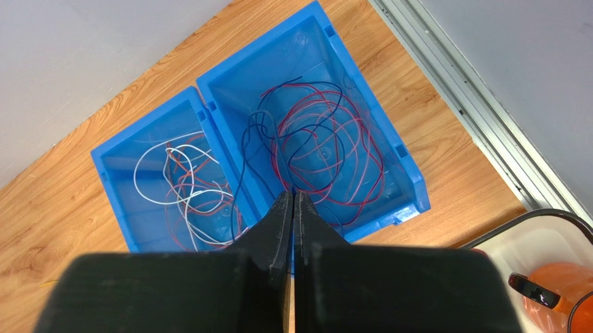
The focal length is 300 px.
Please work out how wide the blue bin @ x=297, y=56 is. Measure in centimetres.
15.4
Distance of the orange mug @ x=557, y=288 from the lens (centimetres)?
28.0
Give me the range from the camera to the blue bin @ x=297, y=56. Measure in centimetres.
35.5
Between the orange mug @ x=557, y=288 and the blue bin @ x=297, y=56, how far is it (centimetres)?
35.5
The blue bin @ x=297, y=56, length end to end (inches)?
9.4
